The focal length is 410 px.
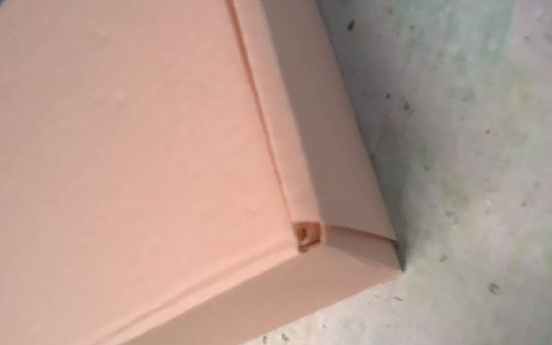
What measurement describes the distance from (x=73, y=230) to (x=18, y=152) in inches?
1.37

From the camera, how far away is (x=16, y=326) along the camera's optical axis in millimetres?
119

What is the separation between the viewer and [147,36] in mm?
112

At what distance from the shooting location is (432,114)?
0.352ft

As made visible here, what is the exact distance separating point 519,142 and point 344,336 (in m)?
0.067

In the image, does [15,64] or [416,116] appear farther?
[15,64]

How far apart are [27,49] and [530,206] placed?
5.59 inches

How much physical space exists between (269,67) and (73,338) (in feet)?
0.241

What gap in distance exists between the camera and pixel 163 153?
99mm

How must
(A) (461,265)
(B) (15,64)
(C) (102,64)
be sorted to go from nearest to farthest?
(A) (461,265), (C) (102,64), (B) (15,64)

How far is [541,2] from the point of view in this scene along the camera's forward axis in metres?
0.095

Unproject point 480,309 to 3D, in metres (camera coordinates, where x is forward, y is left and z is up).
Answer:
(0.090, -0.050, -0.031)

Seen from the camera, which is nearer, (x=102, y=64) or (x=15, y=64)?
(x=102, y=64)

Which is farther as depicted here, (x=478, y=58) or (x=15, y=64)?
(x=15, y=64)

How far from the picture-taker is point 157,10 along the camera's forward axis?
11.2 cm

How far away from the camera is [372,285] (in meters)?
0.108

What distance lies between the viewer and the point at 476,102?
3.96 inches

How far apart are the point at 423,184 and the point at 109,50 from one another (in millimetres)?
83

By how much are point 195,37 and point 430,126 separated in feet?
0.191

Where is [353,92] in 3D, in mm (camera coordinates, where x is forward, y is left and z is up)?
(124, -24, 21)

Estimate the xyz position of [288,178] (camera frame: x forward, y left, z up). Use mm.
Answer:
(80, -3, -1)

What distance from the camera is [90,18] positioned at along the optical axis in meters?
0.128

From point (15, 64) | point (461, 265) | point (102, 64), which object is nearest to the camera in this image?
point (461, 265)
